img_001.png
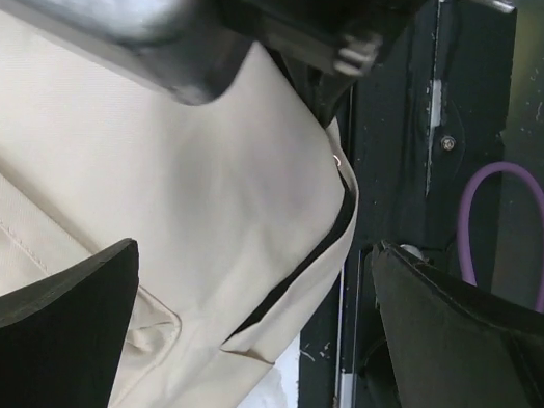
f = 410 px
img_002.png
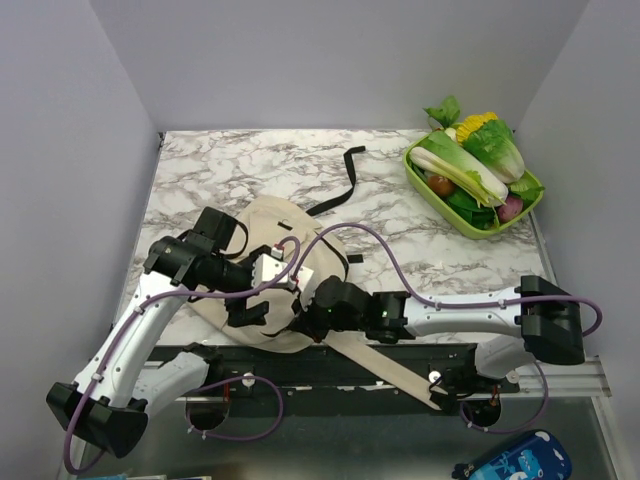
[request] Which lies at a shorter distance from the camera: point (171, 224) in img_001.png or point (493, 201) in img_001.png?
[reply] Point (171, 224) in img_001.png
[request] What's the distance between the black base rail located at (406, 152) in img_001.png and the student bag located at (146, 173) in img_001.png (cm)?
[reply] Around 20.0 centimeters
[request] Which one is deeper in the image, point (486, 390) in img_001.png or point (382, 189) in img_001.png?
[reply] Point (382, 189) in img_001.png
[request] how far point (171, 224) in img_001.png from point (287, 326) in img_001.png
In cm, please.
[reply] Around 10.8 centimeters
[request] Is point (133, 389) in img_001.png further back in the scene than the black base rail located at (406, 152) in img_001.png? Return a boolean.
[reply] False
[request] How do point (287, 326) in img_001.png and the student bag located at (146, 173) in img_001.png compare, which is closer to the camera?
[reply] The student bag located at (146, 173) in img_001.png
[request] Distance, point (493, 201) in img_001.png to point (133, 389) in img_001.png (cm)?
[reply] Around 30.3 centimeters
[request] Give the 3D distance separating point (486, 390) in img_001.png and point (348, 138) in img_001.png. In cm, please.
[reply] Around 26.6 centimeters
